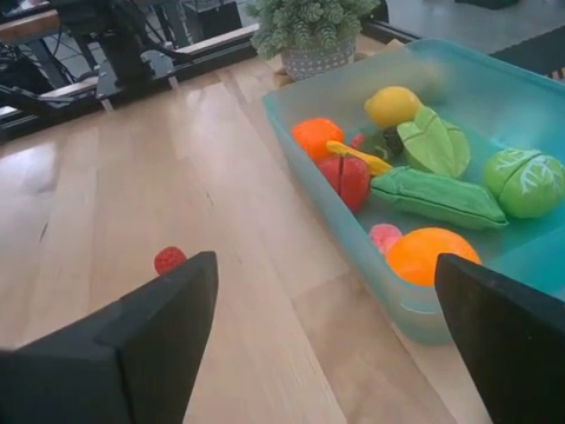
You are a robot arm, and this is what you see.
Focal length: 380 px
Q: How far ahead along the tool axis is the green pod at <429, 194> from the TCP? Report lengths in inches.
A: 6.4 in.
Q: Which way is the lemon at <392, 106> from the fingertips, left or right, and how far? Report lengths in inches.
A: Right 3.1 in.
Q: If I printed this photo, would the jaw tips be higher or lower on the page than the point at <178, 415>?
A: Higher.
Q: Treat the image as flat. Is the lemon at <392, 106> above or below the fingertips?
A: Above.
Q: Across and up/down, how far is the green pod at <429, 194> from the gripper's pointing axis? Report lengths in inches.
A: Right 3.3 in; down 1.2 in.
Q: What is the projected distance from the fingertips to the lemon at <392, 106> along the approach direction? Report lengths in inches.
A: 10.7 in.
